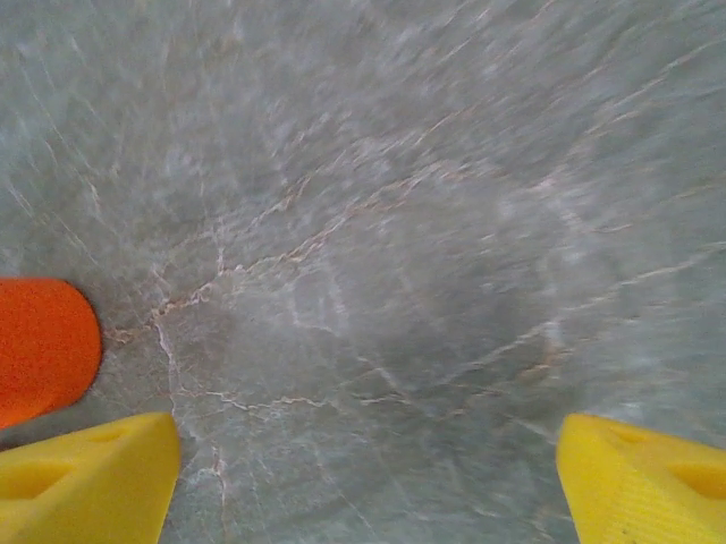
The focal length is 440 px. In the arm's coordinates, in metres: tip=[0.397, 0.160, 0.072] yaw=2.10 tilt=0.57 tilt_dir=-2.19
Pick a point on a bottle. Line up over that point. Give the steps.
Bottle: pixel (41, 346)
Where the gripper would land: (410, 385)
Offset right in the picture ≈ -0.120 m
Offset up in the picture ≈ 0.013 m
Picture right, in the arm's axes = (cos(yaw), sin(yaw)) = (cos(2.10), sin(2.10)) = (-0.505, 0.863)
Picture up, in the arm's axes = (-sin(yaw), cos(yaw)) = (-0.863, -0.505)
Move = offset right × picture right + offset up × picture up = -0.120 × (-0.505, 0.863) + 0.013 × (-0.863, -0.505) = (0.049, -0.110) m
New position = tip + move = (0.397, 0.160) + (0.049, -0.110) = (0.446, 0.050) m
Length of the move = √(0.049² + (-0.110)²) = 0.120 m
Lined up to begin with (within 0.02 m)? 0.120 ≥ 0.02, so no
